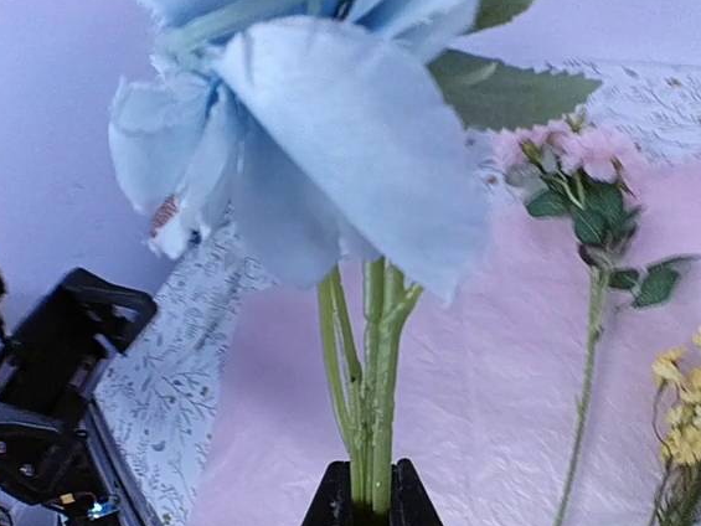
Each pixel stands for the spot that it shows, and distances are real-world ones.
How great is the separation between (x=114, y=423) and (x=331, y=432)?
1.177 ft

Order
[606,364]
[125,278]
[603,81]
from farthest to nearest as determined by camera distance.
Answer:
[125,278] → [603,81] → [606,364]

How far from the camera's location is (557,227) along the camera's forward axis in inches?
12.87

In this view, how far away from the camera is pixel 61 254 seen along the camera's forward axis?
1.853 feet

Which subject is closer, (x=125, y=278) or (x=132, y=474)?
(x=132, y=474)

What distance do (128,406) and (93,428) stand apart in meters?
0.095

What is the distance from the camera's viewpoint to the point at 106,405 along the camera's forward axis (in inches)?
20.80

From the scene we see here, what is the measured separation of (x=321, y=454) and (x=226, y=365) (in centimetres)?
17.2

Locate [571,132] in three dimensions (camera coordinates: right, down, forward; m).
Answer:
(0.194, -0.116, 0.325)

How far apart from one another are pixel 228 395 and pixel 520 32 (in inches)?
22.00

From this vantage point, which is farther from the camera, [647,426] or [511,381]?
[511,381]

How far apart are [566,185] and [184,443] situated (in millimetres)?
448

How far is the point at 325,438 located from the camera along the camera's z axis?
327 millimetres

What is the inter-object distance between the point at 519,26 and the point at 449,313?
0.390 m

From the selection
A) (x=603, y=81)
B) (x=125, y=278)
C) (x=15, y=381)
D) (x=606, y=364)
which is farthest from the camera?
(x=125, y=278)

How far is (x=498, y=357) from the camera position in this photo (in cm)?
29.2

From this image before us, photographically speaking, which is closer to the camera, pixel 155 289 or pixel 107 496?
pixel 107 496

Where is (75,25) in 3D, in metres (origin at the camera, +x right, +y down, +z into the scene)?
(-0.429, -0.364, 0.485)

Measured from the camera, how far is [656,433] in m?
0.199

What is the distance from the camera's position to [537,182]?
0.341 metres

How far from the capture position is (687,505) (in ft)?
0.493

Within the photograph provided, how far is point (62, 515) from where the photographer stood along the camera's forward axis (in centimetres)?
43.5

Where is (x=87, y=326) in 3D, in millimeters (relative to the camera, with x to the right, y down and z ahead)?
(-182, 44, 251)
